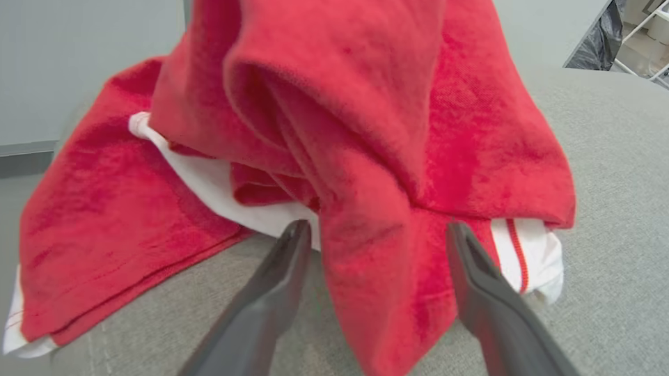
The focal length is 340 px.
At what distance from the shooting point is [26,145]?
558mm

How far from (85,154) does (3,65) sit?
0.447 m

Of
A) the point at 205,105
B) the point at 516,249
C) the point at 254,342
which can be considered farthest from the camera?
the point at 516,249

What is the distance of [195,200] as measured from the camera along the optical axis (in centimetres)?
18.6

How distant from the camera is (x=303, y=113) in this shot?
0.089 metres

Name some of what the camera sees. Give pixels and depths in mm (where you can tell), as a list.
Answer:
- clothing [365,92]
- seat [651,267]: 216 mm

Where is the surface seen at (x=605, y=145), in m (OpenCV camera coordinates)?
(0.292, -0.046, 0.341)

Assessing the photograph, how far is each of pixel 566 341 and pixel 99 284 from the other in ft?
0.768

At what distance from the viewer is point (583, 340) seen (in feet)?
0.536

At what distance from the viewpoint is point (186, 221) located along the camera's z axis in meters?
0.181

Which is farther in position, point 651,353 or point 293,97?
point 651,353

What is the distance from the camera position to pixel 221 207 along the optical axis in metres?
0.158

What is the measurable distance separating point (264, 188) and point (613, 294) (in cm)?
21.6

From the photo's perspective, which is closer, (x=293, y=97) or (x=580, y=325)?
(x=293, y=97)

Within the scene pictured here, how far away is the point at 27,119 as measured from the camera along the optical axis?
532 millimetres

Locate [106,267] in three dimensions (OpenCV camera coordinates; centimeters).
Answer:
(-11.0, 3.8, 17.2)

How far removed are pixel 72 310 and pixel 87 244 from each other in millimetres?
32

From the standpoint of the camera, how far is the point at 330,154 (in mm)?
92
